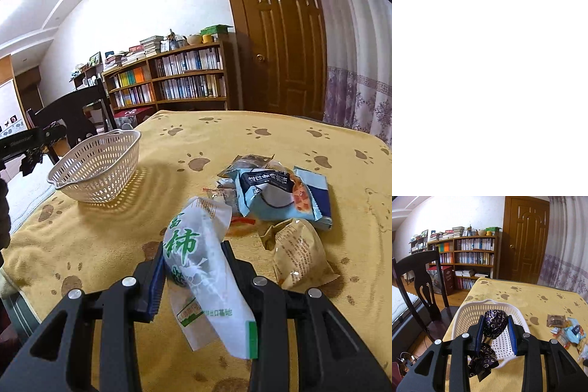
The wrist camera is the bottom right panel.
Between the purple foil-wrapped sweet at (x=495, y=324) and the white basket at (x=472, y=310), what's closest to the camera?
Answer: the purple foil-wrapped sweet
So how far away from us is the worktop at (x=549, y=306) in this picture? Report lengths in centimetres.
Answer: 38.1 cm
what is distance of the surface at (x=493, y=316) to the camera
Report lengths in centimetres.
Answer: 10.6 cm
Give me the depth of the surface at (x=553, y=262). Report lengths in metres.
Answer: 1.089 m
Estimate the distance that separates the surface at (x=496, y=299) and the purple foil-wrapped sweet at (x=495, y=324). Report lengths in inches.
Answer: 11.5 in
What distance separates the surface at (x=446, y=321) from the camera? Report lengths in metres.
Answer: 0.649 m
